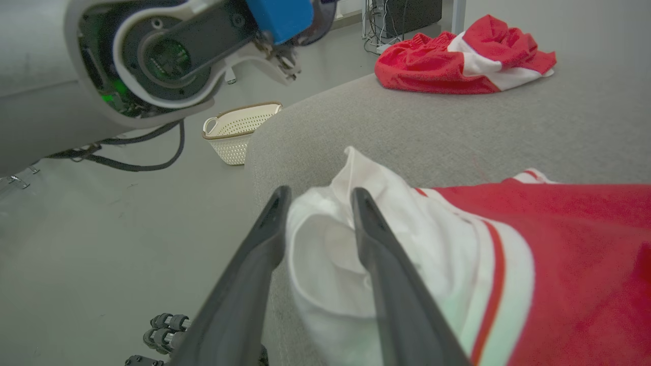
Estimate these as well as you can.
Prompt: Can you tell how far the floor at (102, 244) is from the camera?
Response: Maybe 0.775 m.

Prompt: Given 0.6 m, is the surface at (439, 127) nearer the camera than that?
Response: Yes

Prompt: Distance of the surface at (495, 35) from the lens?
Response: Somewhere near 0.278 m.

